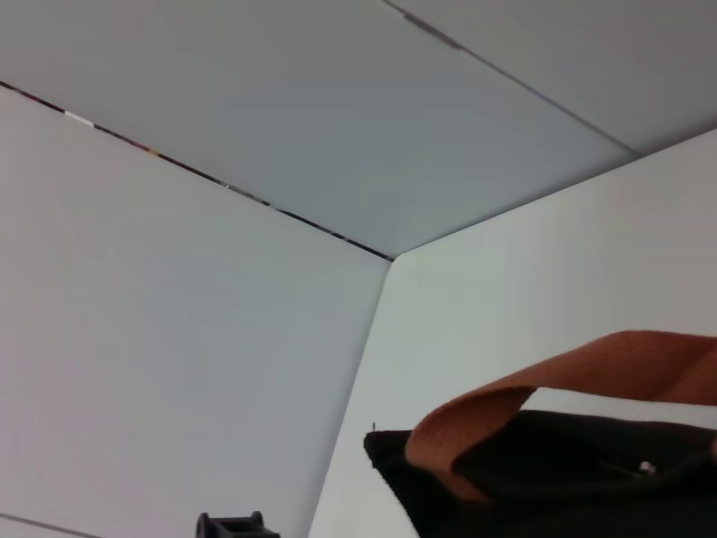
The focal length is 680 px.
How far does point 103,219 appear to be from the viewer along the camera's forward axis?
2.460 ft

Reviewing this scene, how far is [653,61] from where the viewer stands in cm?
41.3

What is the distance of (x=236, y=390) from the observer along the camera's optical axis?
78.8cm

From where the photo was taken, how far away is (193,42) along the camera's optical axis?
0.538 m

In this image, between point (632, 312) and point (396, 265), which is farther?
point (396, 265)

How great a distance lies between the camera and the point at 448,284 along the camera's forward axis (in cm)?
71.2

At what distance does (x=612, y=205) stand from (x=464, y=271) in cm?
19.7

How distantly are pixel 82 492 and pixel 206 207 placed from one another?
334 mm

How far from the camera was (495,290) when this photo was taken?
62.2 cm

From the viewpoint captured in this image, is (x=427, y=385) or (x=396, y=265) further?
(x=396, y=265)

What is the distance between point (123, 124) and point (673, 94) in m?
0.552

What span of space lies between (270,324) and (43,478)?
0.285 metres

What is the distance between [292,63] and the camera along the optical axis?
52.4cm

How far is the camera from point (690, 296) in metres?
0.420

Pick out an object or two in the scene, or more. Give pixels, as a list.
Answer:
- strap [594,368]

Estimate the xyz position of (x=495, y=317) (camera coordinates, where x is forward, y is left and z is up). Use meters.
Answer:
(0.604, -0.115, -0.042)

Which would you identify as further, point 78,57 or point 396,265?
point 396,265

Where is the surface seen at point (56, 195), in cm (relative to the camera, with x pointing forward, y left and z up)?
(73.1, 33.1, 8.0)
